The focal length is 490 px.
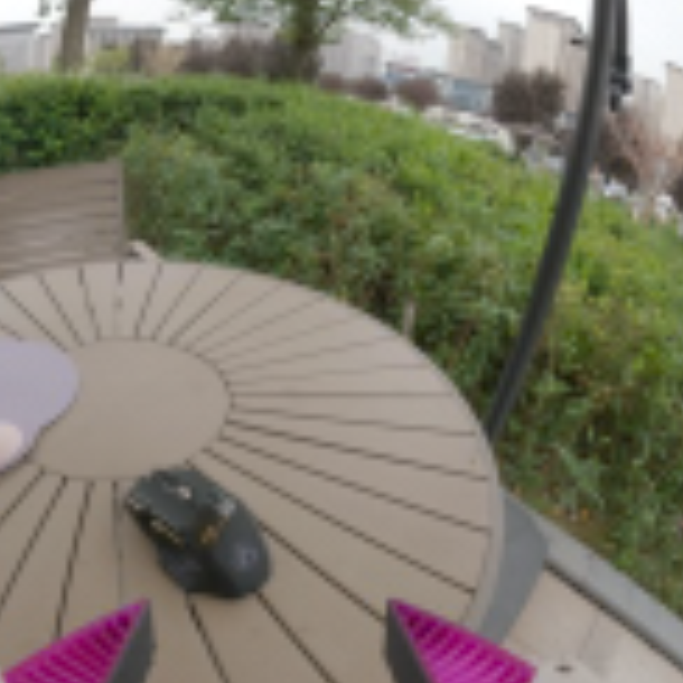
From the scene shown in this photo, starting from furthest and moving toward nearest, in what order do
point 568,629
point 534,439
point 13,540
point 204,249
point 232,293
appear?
point 204,249, point 534,439, point 568,629, point 232,293, point 13,540

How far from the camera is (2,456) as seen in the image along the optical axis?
13.88 inches

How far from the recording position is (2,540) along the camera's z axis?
29.0 cm

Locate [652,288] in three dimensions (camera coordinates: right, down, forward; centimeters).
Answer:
(108.6, -23.2, 144.2)

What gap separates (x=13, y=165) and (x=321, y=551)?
375.0 centimetres

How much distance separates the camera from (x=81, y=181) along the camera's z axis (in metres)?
1.13

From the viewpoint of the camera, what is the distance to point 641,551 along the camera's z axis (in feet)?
4.49

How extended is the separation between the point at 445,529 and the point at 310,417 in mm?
187

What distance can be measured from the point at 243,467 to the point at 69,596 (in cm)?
19.7

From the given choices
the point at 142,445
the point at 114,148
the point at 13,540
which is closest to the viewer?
the point at 13,540

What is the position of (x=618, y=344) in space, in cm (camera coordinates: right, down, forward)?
(93.5, -3.0, 145.7)

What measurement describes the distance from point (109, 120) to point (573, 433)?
12.115 feet

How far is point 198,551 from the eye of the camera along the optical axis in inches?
12.02

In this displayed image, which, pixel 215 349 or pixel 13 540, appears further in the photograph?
pixel 215 349

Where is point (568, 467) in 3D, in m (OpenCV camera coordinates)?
(0.795, 0.397, 1.525)

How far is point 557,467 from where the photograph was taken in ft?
5.13

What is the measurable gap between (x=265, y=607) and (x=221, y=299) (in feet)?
1.65

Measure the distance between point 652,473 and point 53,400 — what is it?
5.613 feet

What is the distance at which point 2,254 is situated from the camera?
1.01 m

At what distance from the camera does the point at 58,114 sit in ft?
9.60

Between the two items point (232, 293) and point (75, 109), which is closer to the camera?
point (232, 293)

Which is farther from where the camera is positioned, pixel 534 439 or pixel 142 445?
pixel 534 439

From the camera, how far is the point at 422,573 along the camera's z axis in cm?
36.2
